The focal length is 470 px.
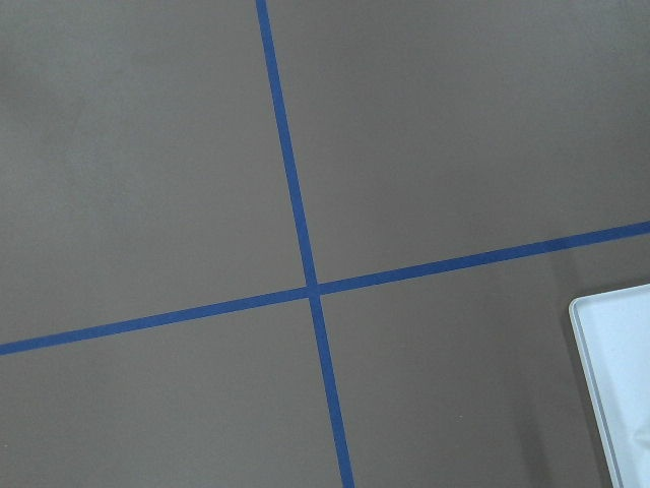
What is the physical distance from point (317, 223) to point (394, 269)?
0.08 m

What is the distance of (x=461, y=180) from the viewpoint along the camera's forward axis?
42.1 cm

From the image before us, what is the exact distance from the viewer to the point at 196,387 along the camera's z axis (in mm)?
424

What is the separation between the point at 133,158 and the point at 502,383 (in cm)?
39.4

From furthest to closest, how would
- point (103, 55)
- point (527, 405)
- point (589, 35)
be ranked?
point (103, 55) → point (589, 35) → point (527, 405)

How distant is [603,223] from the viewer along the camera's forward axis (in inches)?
15.92

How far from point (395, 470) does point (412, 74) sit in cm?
35.0

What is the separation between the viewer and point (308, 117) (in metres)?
0.44

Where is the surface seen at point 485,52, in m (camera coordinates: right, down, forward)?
(0.147, -0.178, 0.432)

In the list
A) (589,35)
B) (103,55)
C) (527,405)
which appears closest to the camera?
(527,405)

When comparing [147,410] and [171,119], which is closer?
[147,410]

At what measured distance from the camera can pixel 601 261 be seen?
0.40 metres

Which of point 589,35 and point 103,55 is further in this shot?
point 103,55

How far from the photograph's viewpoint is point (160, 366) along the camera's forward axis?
1.408ft

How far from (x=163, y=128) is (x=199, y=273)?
0.15 metres

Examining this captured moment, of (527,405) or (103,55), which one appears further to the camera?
(103,55)

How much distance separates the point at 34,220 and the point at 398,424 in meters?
0.39

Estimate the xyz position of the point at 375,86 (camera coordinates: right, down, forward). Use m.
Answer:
(0.046, -0.148, 0.439)

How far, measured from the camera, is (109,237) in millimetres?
449

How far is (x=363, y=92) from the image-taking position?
0.44 metres

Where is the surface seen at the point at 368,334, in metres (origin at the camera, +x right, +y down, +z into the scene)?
(0.037, 0.077, 0.414)

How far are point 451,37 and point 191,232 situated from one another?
302 millimetres

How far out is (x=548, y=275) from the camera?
15.91 inches
